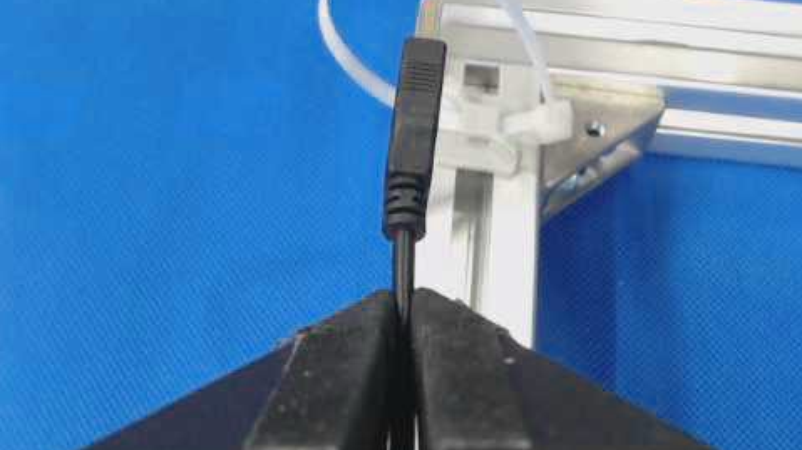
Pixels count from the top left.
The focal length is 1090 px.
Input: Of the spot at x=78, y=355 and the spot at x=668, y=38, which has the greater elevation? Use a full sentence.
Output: Of the spot at x=78, y=355 and the spot at x=668, y=38, the spot at x=668, y=38 is higher.
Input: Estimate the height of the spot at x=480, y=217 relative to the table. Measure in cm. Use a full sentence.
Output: The spot at x=480, y=217 is 2.5 centimeters above the table.
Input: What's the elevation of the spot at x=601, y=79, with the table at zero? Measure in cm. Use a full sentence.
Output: The spot at x=601, y=79 is 2.8 centimeters above the table.
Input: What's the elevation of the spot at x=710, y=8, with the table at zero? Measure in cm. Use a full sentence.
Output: Measured up from the table, the spot at x=710, y=8 is at 3.0 centimeters.
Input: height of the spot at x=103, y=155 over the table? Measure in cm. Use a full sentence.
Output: The spot at x=103, y=155 is 0.0 centimeters above the table.
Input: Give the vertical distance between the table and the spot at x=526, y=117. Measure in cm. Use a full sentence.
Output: Relative to the table, the height of the spot at x=526, y=117 is 3.6 centimeters.
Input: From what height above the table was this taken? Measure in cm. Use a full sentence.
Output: The lens's height over the table is 22.4 centimeters.
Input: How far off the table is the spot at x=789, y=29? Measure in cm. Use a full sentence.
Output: Measured up from the table, the spot at x=789, y=29 is at 3.0 centimeters.
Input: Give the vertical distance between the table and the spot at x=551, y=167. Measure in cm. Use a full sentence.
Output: Relative to the table, the height of the spot at x=551, y=167 is 2.5 centimeters.
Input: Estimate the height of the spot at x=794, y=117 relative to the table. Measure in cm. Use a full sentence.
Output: The spot at x=794, y=117 is 2.2 centimeters above the table.
